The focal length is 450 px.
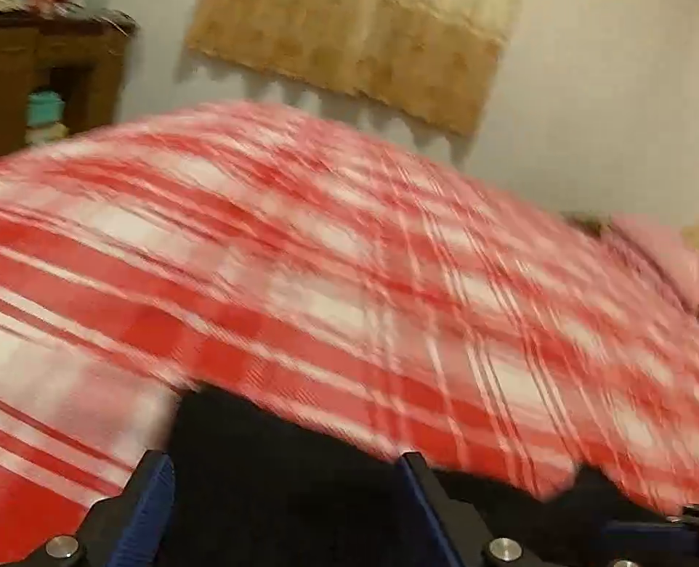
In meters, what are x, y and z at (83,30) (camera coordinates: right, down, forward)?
(-1.142, -1.230, 1.550)

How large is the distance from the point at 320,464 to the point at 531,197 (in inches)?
100.94

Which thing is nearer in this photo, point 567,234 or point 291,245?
point 291,245

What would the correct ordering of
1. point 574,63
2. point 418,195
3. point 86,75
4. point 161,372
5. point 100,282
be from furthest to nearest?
point 574,63 > point 86,75 > point 418,195 > point 100,282 > point 161,372

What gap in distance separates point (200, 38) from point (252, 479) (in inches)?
96.42

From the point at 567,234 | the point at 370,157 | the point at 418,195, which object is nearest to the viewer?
the point at 418,195

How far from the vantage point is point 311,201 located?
0.53 m

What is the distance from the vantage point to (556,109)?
86.46 inches

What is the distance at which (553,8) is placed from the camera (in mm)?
1947

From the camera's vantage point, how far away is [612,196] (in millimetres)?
2362

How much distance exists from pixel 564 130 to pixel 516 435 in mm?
2456

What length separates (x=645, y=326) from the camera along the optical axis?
752mm

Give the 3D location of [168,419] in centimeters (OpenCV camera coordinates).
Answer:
(-7.4, 5.6, 16.7)

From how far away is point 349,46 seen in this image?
79.97 inches

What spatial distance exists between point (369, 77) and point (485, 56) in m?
0.63

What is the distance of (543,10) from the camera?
1.96 metres

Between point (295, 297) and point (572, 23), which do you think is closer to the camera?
point (295, 297)

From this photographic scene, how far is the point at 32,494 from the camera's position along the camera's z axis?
111mm

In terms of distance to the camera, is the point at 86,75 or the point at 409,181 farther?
the point at 86,75

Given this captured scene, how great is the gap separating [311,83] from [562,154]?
56.50 inches

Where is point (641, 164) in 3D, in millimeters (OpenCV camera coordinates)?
(1777, -764, 2210)

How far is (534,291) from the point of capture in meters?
0.59

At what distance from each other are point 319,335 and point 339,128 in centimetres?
122.3
